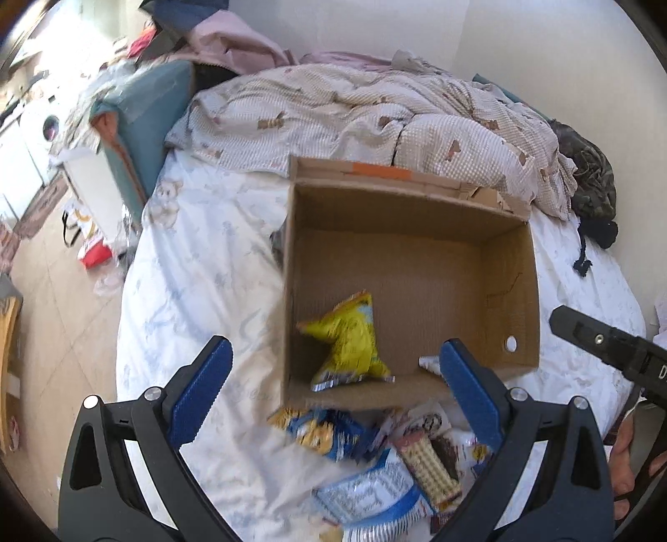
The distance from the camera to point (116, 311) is 678 mm.
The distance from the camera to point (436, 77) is 590 mm.
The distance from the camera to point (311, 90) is 520 mm.
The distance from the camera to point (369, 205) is 243 mm.
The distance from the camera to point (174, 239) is 340 mm.
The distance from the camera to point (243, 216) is 388 mm.
